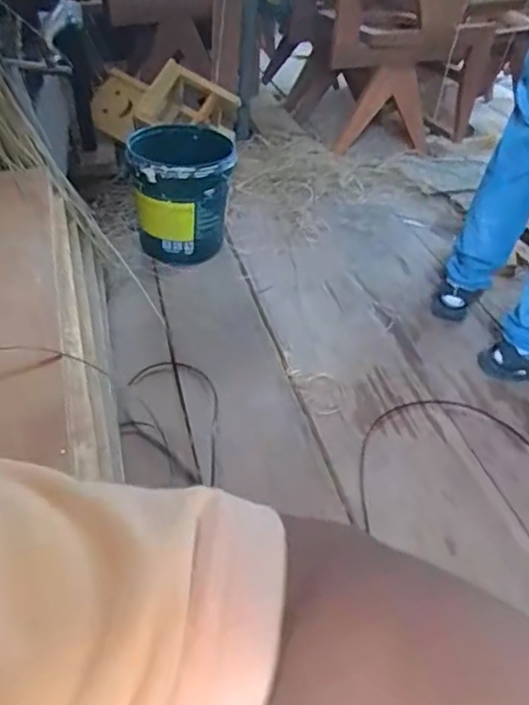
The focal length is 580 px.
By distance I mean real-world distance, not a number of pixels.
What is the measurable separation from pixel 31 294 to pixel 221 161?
684 mm

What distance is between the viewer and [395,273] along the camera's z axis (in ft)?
5.792

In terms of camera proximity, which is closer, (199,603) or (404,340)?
(199,603)

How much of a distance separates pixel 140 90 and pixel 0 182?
1.212 metres

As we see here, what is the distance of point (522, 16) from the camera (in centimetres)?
214.3

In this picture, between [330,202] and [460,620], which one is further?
[330,202]

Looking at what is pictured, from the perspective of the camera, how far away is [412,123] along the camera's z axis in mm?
2512

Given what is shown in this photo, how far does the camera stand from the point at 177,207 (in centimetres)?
157.1

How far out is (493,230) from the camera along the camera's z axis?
1457 mm

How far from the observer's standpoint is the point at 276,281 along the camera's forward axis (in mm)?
1766

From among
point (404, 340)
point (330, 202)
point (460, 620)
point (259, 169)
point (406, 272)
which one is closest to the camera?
point (460, 620)

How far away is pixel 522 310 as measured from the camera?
1.329 m

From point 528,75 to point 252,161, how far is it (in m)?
1.200

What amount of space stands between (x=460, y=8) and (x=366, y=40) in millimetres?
338

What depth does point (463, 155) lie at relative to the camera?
248.8cm

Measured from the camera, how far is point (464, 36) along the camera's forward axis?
2.270 metres

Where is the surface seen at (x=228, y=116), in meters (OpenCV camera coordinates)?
(-0.143, -0.943, 2.285)

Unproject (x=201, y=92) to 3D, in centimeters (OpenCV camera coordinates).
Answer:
(-24.6, -101.2, 222.2)

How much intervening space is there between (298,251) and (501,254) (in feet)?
2.023

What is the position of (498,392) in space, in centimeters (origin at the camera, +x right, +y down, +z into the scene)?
(56.1, 9.6, 141.1)

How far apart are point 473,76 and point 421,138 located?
1.043 feet

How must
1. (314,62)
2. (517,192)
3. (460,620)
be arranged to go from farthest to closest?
(314,62) > (517,192) > (460,620)

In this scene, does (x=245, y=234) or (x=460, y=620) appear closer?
(x=460, y=620)
